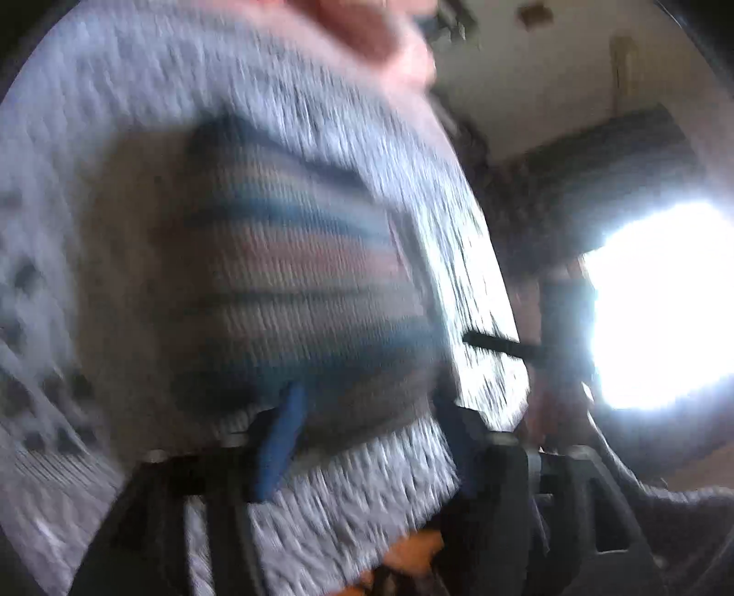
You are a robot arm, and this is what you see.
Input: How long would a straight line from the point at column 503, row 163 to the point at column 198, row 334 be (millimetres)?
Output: roughly 2676 millimeters
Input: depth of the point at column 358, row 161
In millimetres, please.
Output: roughly 353 millimeters
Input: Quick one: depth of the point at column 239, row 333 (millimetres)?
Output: roughly 155 millimeters
